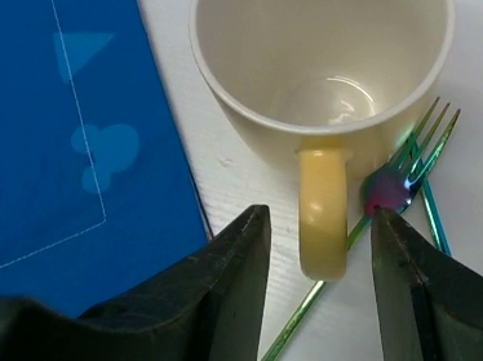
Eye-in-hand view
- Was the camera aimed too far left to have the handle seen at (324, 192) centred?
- yes
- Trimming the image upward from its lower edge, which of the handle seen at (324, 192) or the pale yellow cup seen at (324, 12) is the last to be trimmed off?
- the pale yellow cup
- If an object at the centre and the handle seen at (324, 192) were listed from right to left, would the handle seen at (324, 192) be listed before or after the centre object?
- before
